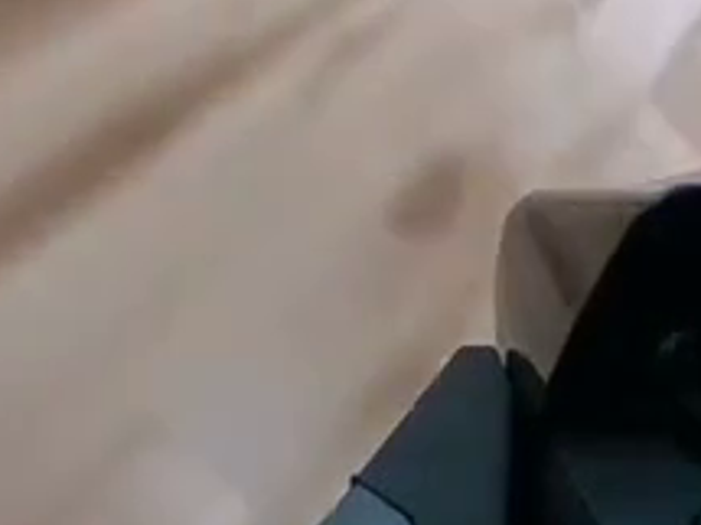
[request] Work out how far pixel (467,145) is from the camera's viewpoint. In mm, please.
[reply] roughly 340 mm
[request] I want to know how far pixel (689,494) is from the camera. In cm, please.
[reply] roughly 7.3 cm
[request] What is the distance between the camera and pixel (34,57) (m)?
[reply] roughly 0.299 m
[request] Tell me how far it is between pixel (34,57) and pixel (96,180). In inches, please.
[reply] roughly 1.6 in
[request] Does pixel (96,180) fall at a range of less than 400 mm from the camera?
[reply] yes
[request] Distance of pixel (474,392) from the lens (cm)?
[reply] roughly 9.4 cm
